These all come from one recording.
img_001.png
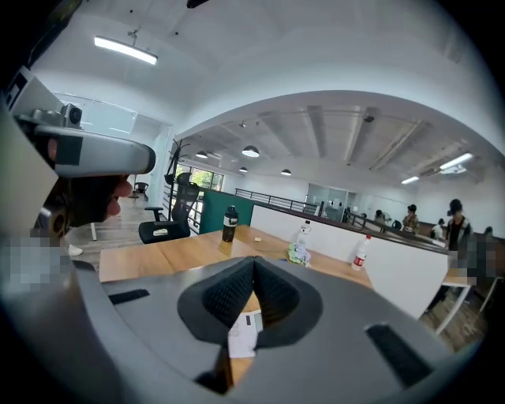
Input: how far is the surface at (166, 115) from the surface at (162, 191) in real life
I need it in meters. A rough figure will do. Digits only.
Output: 1.9
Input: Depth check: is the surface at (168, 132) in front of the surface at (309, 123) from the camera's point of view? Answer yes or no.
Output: Yes.
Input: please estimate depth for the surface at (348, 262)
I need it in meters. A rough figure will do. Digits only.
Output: 0.6
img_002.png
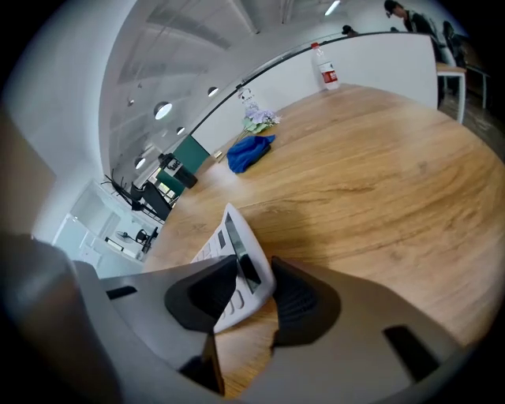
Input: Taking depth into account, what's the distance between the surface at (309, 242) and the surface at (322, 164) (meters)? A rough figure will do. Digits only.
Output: 0.1
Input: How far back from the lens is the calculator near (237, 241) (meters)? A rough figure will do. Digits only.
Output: 0.1
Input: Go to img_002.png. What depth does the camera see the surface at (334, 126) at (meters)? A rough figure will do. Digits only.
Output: 0.2
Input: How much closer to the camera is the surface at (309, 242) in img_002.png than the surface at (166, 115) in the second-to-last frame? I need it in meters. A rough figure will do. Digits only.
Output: 2.1
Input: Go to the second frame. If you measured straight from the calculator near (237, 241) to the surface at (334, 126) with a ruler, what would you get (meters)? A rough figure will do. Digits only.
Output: 0.3
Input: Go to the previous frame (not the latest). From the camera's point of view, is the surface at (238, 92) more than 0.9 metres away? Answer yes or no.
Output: Yes.
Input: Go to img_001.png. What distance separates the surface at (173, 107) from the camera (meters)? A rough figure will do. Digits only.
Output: 2.2
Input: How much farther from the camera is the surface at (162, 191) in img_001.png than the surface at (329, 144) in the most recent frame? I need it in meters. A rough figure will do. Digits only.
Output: 2.5
